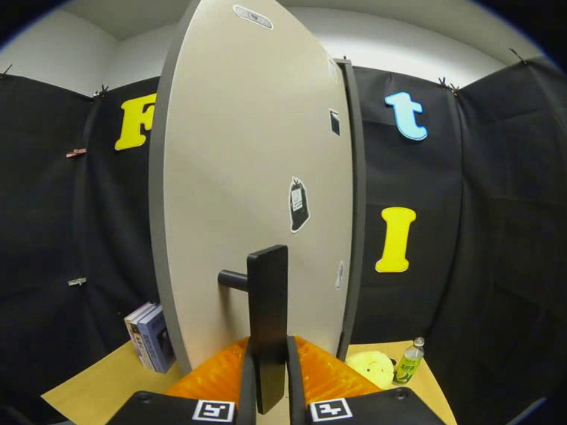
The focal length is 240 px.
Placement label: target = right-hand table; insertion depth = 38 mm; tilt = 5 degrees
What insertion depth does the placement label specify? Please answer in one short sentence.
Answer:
The specified insertion depth is 38 mm.
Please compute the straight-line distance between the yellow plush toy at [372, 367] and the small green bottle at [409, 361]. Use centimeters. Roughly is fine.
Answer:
11 centimeters
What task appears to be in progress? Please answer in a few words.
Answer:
Operating a door handle
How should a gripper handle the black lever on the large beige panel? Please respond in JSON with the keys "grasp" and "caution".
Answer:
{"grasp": "Close the fingers around the lever away from its pivot", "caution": "Turn it gently and stop if it resists"}
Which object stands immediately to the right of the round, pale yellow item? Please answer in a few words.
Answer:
A green bottle
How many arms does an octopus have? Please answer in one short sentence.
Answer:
An octopus has eight arms.
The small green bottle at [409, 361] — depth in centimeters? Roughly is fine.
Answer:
50 centimeters
